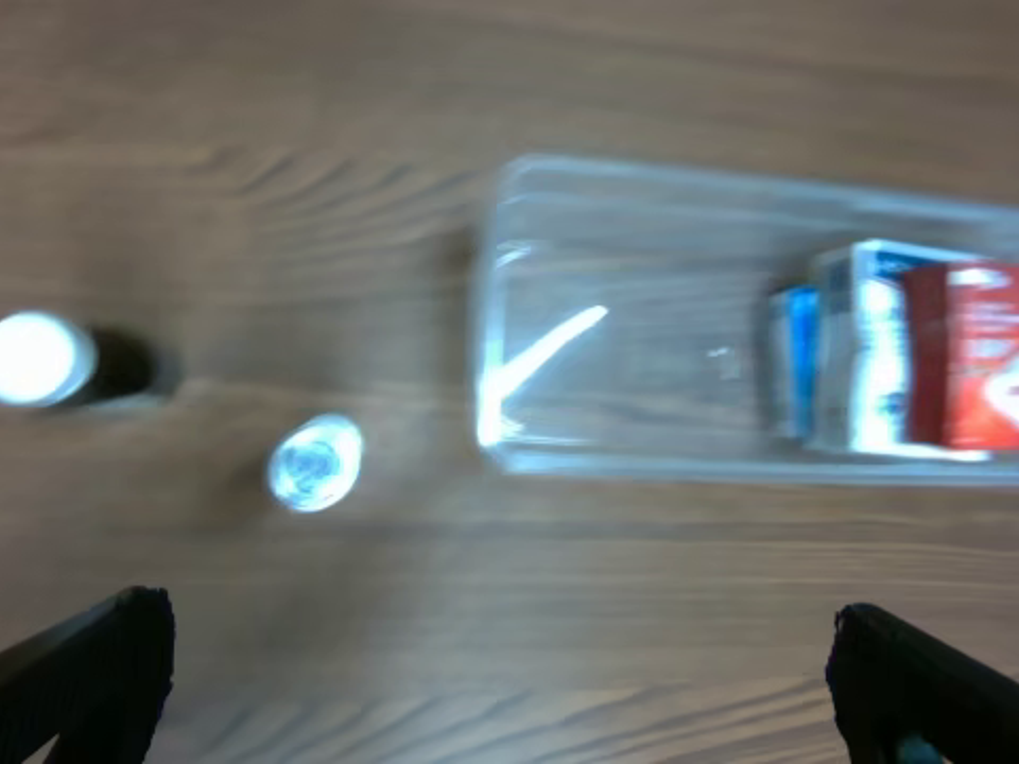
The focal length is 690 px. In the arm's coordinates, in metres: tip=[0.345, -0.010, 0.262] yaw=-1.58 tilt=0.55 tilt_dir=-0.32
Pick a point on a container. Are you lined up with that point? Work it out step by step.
Container: pixel (640, 255)
Going straight down, the gripper lands at: (397, 482)
Gap right in the picture ≈ 0.135 m
Gap up in the picture ≈ 0.129 m
Picture right, in the arm's axes = (cos(yaw), sin(yaw)) = (cos(-1.58), sin(-1.58)) = (-0.009, -1.000)
Picture up, in the arm's axes = (-sin(yaw), cos(yaw)) = (1.000, -0.009)
Move = gap right × picture right + gap up × picture up = 0.135 × (-0.009, -1.000) + 0.129 × (1.000, -0.009) = (0.128, -0.136) m
New position = tip + move = (0.345, -0.010) + (0.128, -0.136) = (0.473, -0.146) m
Distance to move = √(0.128² + (-0.136)²) = 0.187 m
Lined up (within 0.02 m)? 0.187 ≥ 0.02, so no
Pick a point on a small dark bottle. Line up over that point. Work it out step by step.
Small dark bottle: pixel (52, 361)
Going straight down, the gripper lands at: (397, 482)
Gap right in the picture ≈ -0.122 m
Gap up in the picture ≈ 0.049 m
Picture right, in the arm's axes = (cos(yaw), sin(yaw)) = (cos(-1.58), sin(-1.58)) = (-0.009, -1.000)
Picture up, in the arm's axes = (-sin(yaw), cos(yaw)) = (1.000, -0.009)
Move = gap right × picture right + gap up × picture up = -0.122 × (-0.009, -1.000) + 0.049 × (1.000, -0.009) = (0.050, 0.122) m
New position = tip + move = (0.345, -0.010) + (0.050, 0.122) = (0.395, 0.112) m
Distance to move = √(0.050² + 0.122²) = 0.132 m
Already lined up (within 0.02 m)? 0.132 ≥ 0.02, so no
